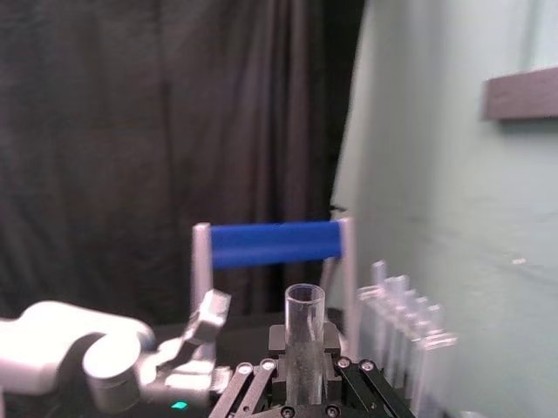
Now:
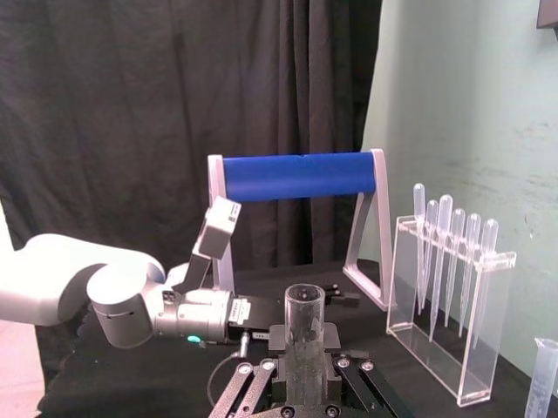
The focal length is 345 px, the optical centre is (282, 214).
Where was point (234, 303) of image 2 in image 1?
[217, 372]
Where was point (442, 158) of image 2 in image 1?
[405, 213]
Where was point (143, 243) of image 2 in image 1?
[121, 278]
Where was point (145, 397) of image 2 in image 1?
out of view
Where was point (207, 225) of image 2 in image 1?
[201, 318]
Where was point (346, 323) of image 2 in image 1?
hidden
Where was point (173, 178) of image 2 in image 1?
[154, 217]
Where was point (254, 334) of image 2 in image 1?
hidden
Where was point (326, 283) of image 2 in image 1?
hidden
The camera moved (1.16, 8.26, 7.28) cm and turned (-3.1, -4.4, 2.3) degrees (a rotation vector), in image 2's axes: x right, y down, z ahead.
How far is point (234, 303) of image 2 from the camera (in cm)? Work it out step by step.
Same point in image 1: (217, 372)
Lens distortion: small
Corrected for the turn = (217, 372) rotated by (3.1, 4.4, -2.3) degrees = (251, 350)
Parallax in y = 350 - 303 = 47 px
Pixels from centre = 350 - 214 = 136 px
Depth = (focal length × move down - pixels from centre × move ahead) / parallax = (345 × 8.26 - 136 × 7.28) / 47 = (2849.7 - 990.08) / 47 = 1859.62 / 47 = 39.6 cm
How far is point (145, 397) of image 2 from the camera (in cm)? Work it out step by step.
Same point in image 1: out of view, so can't triangulate
Depth by eye ≈ 42.5 cm
